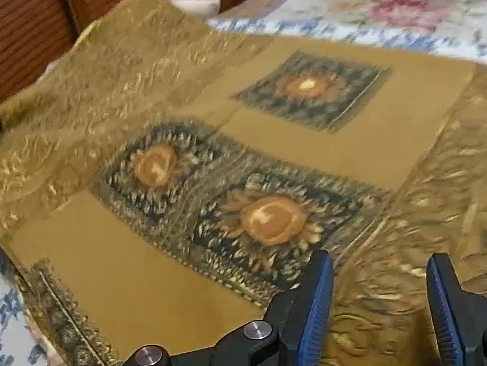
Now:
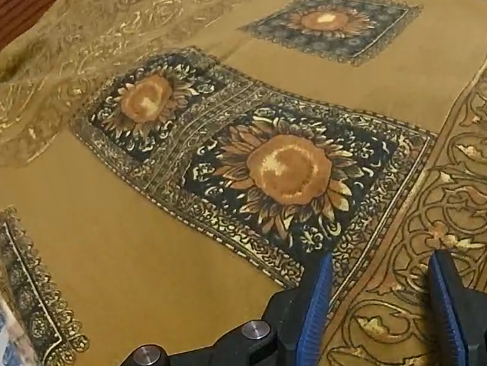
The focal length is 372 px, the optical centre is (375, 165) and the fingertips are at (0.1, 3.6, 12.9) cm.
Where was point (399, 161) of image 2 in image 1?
[364, 214]
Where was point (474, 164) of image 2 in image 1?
[426, 212]
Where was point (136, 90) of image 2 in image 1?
[146, 157]
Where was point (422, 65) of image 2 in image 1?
[388, 129]
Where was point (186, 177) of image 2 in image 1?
[194, 233]
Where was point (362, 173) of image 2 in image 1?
[333, 220]
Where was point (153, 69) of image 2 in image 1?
[159, 138]
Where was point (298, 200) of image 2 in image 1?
[280, 240]
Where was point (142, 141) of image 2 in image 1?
[156, 204]
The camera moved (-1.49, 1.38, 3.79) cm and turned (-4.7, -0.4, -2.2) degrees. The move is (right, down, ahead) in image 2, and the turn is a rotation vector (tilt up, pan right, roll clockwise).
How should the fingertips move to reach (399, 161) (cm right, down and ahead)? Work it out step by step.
Same point in image 1: (364, 214)
Lens distortion: small
Without the rotation = (364, 214) rotated by (4.7, 0.4, 2.2) degrees = (365, 183)
Parallax in x = 365 - 399 = -34 px
Pixels from centre = 365 - 375 = -10 px
Depth = (focal length * move right - pixels from centre * move ahead) / parallax = (372 * (-1.49) - (-10) * 3.79) / (-34) = (-554.28 - (-37.9)) / (-34) = -516.38 / (-34) = 15.2 cm
Right of the camera = (x - centre x) * depth / focal length = (399 - 375) * 15.2 / 372 = 1.0 cm
Down from the camera = (y - centre y) * depth / focal length = (161 - 165) * 15.2 / 372 = -0.2 cm
From the fingertips = (right, down, depth) - fingertips = (1.0, -0.2, 15.2) - (0.1, 3.6, 12.9) = (0.9, -3.8, 2.3) cm
Would the fingertips close on that exact spot? no
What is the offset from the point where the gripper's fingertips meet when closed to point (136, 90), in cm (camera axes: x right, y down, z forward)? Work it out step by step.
Same point in image 1: (146, 157)
Lens distortion: too large to triangulate
Estimated depth: about 18.9 cm
Right of the camera: about -14.5 cm
Down from the camera: about -4.5 cm
From the fingertips = (right, down, depth) - fingertips = (-14.5, -4.5, 18.9) - (0.1, 3.6, 12.9) = (-14.6, -8.1, 6.0) cm
Would the fingertips close on that exact spot? no
